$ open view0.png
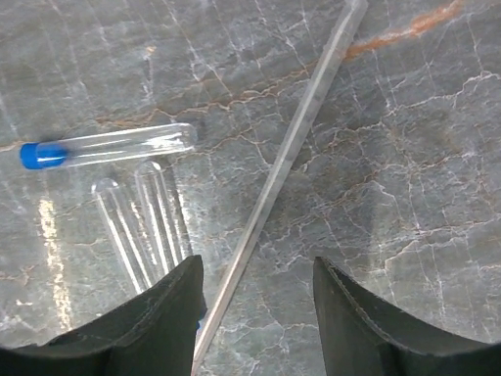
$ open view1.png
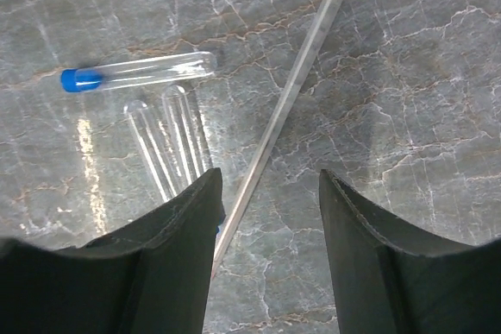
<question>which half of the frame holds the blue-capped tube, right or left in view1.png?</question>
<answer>left</answer>
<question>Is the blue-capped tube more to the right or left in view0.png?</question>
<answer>left</answer>
